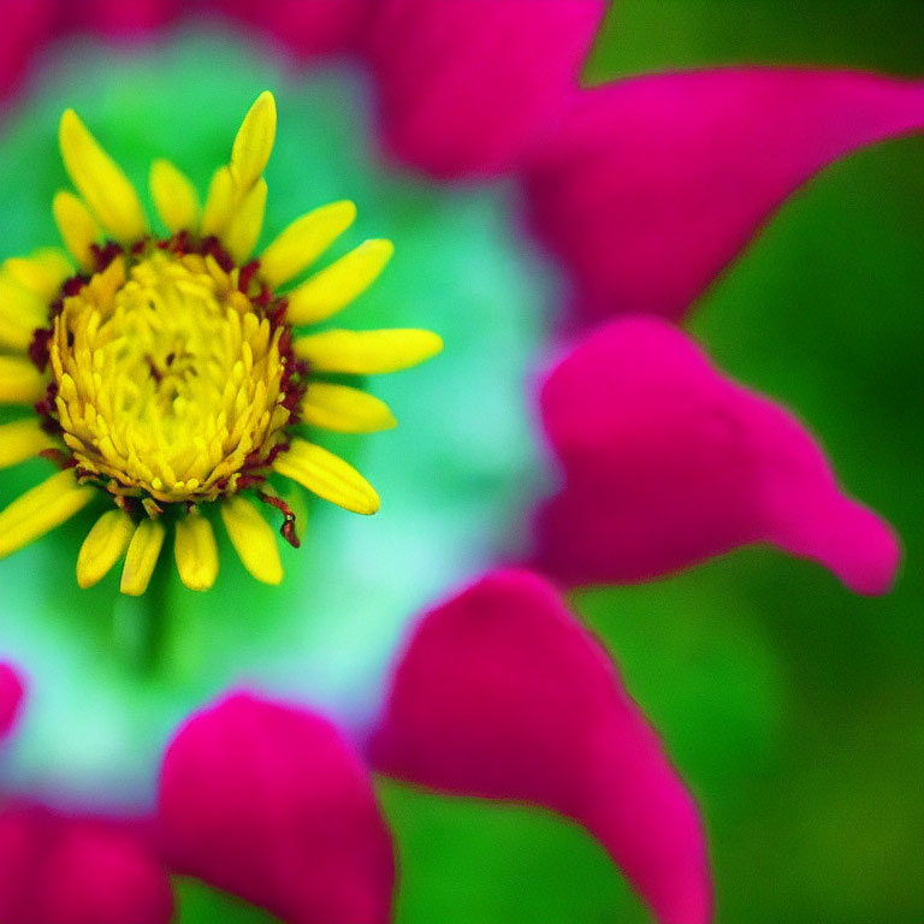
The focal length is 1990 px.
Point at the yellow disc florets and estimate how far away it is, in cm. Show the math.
Location: (171, 378)
Endpoints: (101, 272), (241, 486)
Size in pixels = √((241 - 101)² + (486 - 272)²) = 256 px
Real size ≈ 1.5 cm
Distance from the camera = focal length × real size / size in pixels = 1990 × 1.5 / 256 = 11.7 cm
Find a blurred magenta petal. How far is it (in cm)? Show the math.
Location: (686, 469)
Endpoints: (542, 408), (895, 556)
Size in pixels = √((895 - 542)² + (556 - 408)²) = 383 px
Real size ≈ 2.2 cm
Distance from the camera = focal length × real size / size in pixels = 1990 × 2.2 / 383 = 11.4 cm
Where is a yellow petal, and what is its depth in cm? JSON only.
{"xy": [367, 350], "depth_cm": 12.0}
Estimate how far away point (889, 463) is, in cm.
12.7
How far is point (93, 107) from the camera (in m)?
0.128
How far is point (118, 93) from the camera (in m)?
0.128
